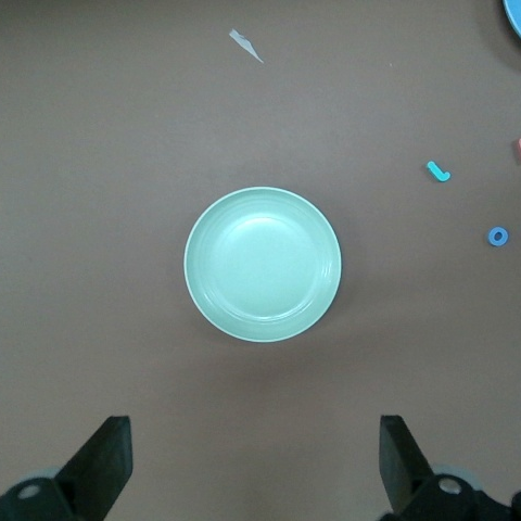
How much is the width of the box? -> I can't tell, because I don't see any box.
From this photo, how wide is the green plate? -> 0.198 m
